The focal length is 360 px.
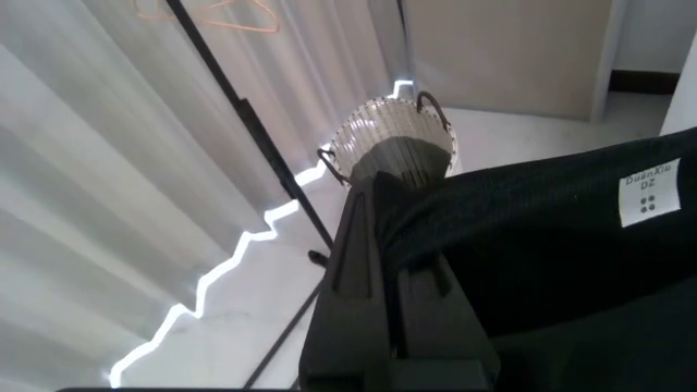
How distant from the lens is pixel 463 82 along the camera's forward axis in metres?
1.620

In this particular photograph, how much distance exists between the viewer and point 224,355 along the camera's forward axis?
3.978 feet

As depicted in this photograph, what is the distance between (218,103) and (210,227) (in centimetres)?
47.1

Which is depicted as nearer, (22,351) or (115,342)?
(22,351)

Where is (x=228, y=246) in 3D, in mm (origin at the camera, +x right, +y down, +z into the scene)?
(-485, 196, 1463)

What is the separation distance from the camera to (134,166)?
1.116 m

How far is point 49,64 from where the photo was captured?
898 millimetres

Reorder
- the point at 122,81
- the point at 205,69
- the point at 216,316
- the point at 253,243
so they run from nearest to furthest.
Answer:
the point at 122,81, the point at 205,69, the point at 216,316, the point at 253,243

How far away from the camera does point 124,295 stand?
1213 millimetres

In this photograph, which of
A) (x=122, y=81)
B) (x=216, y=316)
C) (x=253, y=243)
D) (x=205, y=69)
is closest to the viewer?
(x=122, y=81)

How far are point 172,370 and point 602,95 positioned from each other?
184.6 centimetres

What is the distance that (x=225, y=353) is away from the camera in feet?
3.994

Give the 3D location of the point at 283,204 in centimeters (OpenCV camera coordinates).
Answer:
(-27.7, 2.2, 159.5)

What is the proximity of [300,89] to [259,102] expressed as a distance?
0.692 feet

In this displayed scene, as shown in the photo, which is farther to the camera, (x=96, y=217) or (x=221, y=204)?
(x=221, y=204)

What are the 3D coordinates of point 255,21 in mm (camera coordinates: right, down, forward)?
(-328, -650, 1282)

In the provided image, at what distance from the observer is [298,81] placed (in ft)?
4.931

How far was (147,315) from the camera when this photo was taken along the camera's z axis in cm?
128.9

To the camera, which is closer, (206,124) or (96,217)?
(96,217)

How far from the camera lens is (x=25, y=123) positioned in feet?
2.953

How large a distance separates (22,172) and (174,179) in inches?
15.64

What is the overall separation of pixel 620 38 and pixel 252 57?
1.357 m

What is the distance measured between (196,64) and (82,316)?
89.6 cm
